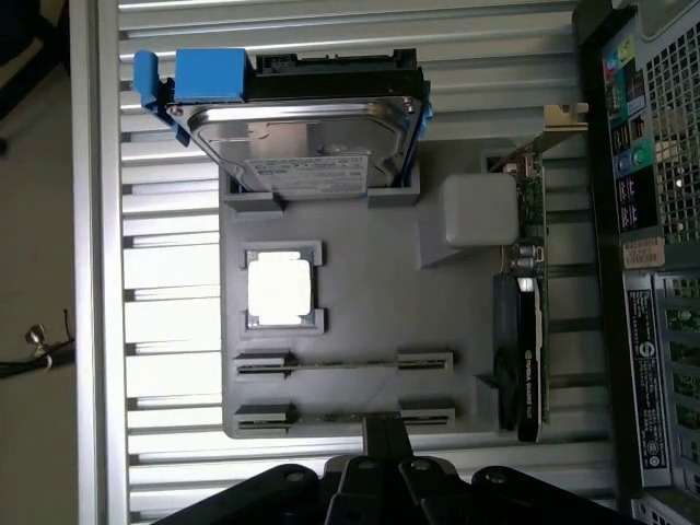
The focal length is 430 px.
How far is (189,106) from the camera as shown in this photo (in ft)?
0.538

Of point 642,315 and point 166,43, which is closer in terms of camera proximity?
point 642,315

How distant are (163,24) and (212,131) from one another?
0.221m

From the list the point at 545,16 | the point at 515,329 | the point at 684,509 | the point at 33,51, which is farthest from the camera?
the point at 33,51

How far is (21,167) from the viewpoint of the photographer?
4.002 feet

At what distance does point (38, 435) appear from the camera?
1159mm

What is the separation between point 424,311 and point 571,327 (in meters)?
0.110

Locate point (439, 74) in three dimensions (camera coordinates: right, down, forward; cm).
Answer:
(6.8, -14.6, 32.5)

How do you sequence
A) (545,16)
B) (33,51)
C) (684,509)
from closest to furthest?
(684,509) < (545,16) < (33,51)

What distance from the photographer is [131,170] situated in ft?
1.062

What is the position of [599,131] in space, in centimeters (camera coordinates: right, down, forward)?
(17.7, -9.6, 30.0)

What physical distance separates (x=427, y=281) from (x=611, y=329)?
0.130 metres

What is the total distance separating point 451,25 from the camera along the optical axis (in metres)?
0.327

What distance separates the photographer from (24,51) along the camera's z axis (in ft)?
3.633

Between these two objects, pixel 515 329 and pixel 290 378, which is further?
pixel 290 378

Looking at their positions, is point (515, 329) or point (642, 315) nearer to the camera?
point (515, 329)

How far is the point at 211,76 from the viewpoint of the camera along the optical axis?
0.522 feet

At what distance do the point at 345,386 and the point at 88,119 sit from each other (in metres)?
0.280

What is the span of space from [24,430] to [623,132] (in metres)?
1.485

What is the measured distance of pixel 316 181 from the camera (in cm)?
25.3

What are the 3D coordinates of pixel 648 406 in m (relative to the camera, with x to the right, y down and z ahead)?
(0.202, 0.094, 0.287)

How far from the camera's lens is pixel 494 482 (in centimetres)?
10.0

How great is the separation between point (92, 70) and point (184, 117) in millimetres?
228
